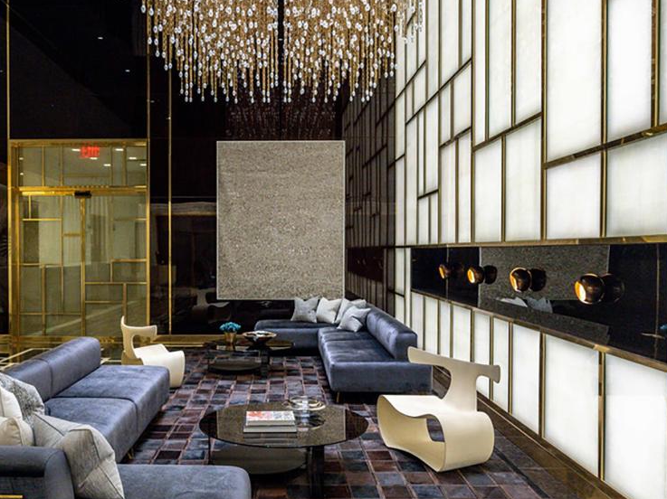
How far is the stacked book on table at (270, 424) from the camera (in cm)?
357.0
